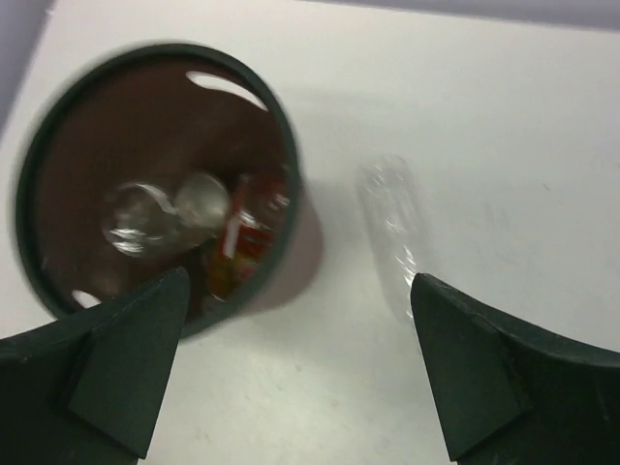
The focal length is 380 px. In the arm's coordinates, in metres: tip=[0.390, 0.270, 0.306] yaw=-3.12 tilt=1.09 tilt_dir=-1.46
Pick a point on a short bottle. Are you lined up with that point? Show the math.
Short bottle: pixel (393, 218)
Spot straight below the gripper: (351, 302)
Gap right in the image ≈ 0.052 m
Gap up in the image ≈ 0.095 m
Image right, in the arm's axes = (cos(yaw), sin(yaw)) = (cos(-3.12), sin(-3.12)) = (-1.000, -0.022)
Image up, in the arm's axes = (-sin(yaw), cos(yaw)) = (0.022, -1.000)
Move = gap right × image right + gap up × image up = 0.052 × (-1.000, -0.022) + 0.095 × (0.022, -1.000) = (-0.050, -0.096) m
New position = tip + move = (0.390, 0.270) + (-0.050, -0.096) = (0.340, 0.174) m
Distance to move = √((-0.050)² + (-0.096)²) = 0.108 m
Lined up (within 0.02 m)? 0.108 ≥ 0.02, so no
